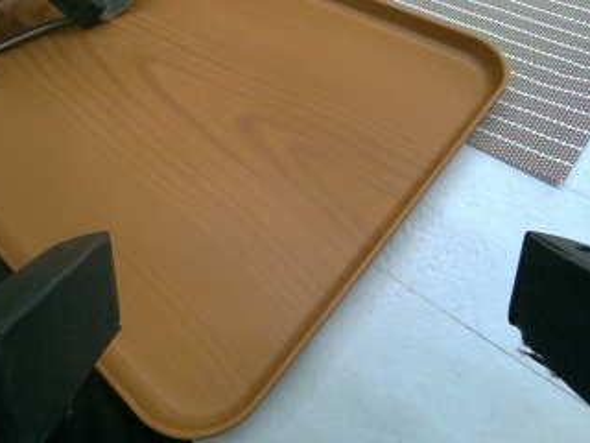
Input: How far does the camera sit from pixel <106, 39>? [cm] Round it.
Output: 28 centimetres.
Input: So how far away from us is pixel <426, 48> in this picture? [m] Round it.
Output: 0.25 metres.
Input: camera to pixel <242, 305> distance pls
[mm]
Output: 182 millimetres.
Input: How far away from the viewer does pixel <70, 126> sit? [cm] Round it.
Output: 25 centimetres.
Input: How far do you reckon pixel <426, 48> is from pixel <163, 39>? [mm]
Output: 178 millimetres.
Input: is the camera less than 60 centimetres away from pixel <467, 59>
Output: Yes.
